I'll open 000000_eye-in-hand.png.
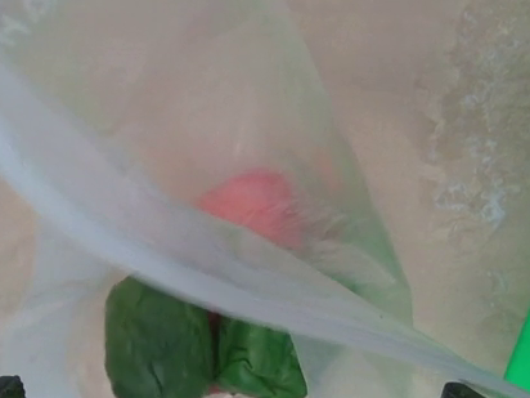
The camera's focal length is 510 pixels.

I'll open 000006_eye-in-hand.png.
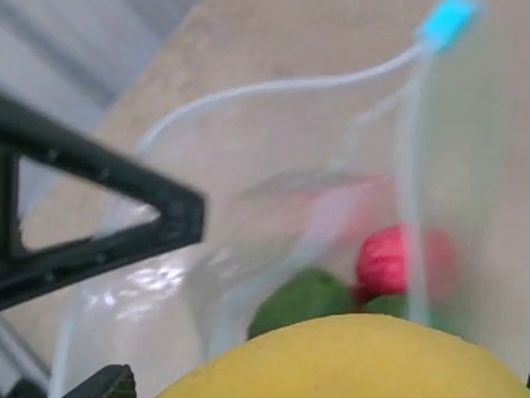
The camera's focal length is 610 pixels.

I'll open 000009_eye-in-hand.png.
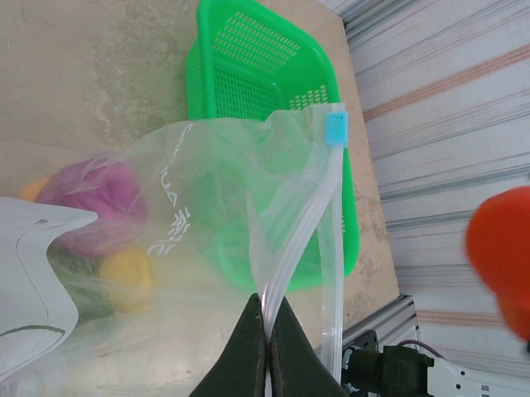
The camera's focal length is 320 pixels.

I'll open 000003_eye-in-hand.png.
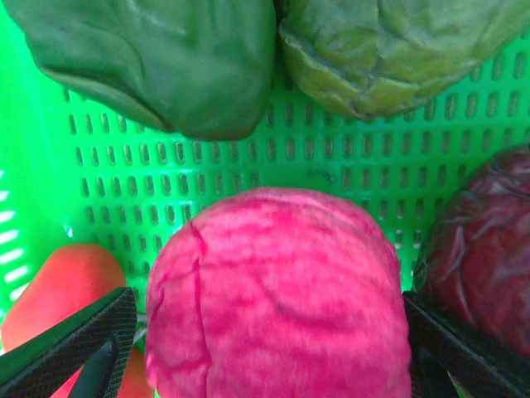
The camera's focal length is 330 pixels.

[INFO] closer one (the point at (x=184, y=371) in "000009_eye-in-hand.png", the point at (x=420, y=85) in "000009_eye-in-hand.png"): The point at (x=184, y=371) in "000009_eye-in-hand.png".
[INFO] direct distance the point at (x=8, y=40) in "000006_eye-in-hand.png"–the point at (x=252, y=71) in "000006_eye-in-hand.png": 259 mm.
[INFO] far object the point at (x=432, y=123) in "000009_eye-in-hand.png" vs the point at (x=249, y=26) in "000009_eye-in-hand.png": The point at (x=432, y=123) in "000009_eye-in-hand.png".
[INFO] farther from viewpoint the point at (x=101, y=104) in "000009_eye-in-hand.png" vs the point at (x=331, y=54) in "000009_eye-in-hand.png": The point at (x=331, y=54) in "000009_eye-in-hand.png".
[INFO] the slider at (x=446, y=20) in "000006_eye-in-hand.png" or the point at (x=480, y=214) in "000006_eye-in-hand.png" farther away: The point at (x=480, y=214) in "000006_eye-in-hand.png".
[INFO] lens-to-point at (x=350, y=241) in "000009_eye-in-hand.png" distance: 473 mm.
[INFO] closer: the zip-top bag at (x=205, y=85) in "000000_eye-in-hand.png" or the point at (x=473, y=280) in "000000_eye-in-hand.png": The point at (x=473, y=280) in "000000_eye-in-hand.png".
